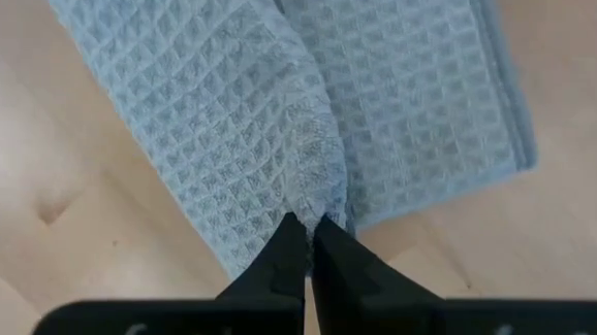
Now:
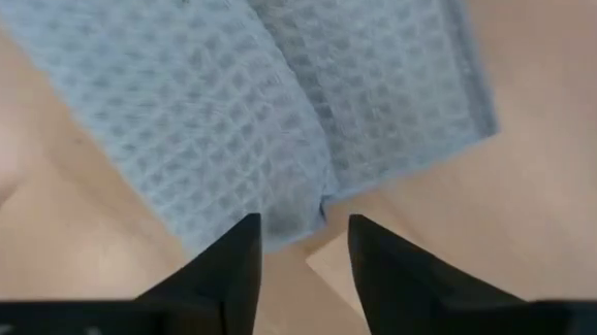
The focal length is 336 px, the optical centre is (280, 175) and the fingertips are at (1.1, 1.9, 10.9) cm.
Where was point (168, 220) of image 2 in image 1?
[204, 231]
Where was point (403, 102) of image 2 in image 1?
[444, 130]
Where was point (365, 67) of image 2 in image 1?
[405, 96]
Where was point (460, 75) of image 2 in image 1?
[501, 107]
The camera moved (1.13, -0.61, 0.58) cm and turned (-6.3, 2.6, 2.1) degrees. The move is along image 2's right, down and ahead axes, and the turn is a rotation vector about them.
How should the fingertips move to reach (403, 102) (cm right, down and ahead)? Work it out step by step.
In image 1: (444, 130)
Lens distortion: small
Without the rotation = (444, 130) rotated by (6.3, -2.6, -2.1) degrees = (426, 87)
Parallax in x = 426 - 403 = 23 px
Pixels from centre = 426 - 280 = 146 px
Depth = (focal length · move right - pixels from centre · move ahead) / parallax = (336 · 1.13 - 146 · 0.58) / 23 = (379.68 - 84.68) / 23 = 295 / 23 = 12.8 cm
Right of the camera = (x - centre x) · depth / focal length = (403 - 280) · 12.8 / 336 = 4.7 cm
Down from the camera = (y - centre y) · depth / focal length = (102 - 175) · 12.8 / 336 = -2.8 cm
Offset = (right, down, depth) - fingertips = (4.7, -2.8, 12.8) - (1.1, 1.9, 10.9) = (3.6, -4.7, 1.9) cm
Is that point where the fingertips would close? no
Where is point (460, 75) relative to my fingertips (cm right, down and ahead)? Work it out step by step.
In image 1: (501, 107)
Lens distortion: small
Without the rotation = (501, 107) rotated by (6.3, -2.6, -2.1) degrees = (483, 62)
Parallax in x = 483 - 460 = 23 px
Pixels from centre = 483 - 280 = 203 px
Depth = (focal length · move right - pixels from centre · move ahead) / parallax = (336 · 1.13 - 203 · 0.58) / 23 = (379.68 - 117.74) / 23 = 261.94 / 23 = 11.4 cm
Right of the camera = (x - centre x) · depth / focal length = (460 - 280) · 11.4 / 336 = 6.1 cm
Down from the camera = (y - centre y) · depth / focal length = (75 - 175) · 11.4 / 336 = -3.4 cm
Offset = (right, down, depth) - fingertips = (6.1, -3.4, 11.4) - (1.1, 1.9, 10.9) = (5.0, -5.3, 0.5) cm
Is that point where the fingertips would close? no
